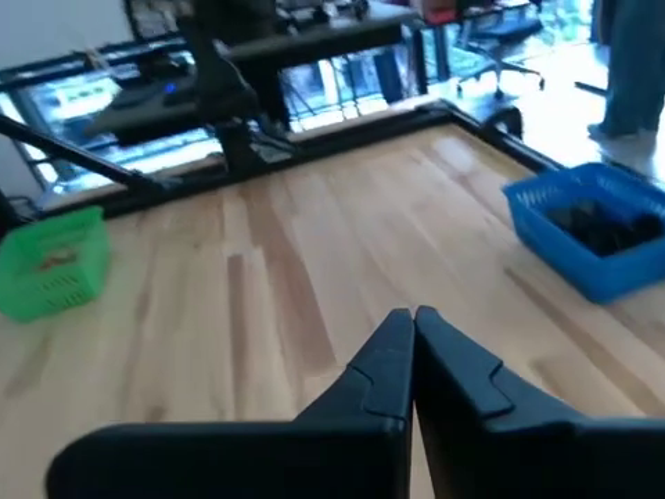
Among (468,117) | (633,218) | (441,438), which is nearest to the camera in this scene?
(441,438)

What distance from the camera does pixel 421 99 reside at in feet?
2.89

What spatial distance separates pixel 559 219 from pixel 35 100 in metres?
3.68

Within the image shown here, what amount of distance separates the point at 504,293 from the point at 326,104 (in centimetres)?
329.2

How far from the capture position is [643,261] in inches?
12.74

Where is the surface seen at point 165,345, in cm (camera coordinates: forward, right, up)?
(44.6, -15.9, -9.2)

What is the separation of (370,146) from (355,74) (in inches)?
114.17

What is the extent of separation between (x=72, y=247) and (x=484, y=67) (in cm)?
351.9

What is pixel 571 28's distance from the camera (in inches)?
137.73

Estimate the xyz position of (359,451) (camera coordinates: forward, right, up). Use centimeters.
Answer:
(3.4, 0.2, -1.5)

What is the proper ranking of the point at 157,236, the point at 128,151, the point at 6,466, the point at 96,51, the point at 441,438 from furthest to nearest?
the point at 96,51 → the point at 128,151 → the point at 157,236 → the point at 6,466 → the point at 441,438

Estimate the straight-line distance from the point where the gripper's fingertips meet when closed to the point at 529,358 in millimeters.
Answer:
268

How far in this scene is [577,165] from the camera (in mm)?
444

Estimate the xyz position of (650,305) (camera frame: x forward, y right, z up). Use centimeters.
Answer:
(34.4, 26.0, -4.6)

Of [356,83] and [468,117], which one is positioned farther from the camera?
[356,83]

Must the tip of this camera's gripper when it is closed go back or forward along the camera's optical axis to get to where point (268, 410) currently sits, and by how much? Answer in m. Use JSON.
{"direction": "forward", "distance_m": 0.244}

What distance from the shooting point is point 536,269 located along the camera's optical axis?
0.41m

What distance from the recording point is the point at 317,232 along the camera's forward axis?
1.839ft

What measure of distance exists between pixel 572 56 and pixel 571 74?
0.35 m

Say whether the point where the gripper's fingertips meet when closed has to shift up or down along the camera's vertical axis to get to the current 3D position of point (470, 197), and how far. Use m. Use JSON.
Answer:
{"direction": "up", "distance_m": 0.084}

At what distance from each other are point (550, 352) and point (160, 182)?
0.62 metres

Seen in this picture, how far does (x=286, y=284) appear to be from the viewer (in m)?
0.48

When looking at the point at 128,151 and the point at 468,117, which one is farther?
the point at 128,151

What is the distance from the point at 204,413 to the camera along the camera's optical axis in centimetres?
36.4

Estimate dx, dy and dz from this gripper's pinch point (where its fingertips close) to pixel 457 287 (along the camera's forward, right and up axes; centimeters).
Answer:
(31.1, 9.9, -1.7)

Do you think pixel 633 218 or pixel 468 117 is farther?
pixel 468 117

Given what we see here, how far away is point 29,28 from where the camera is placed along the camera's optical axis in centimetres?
286.2
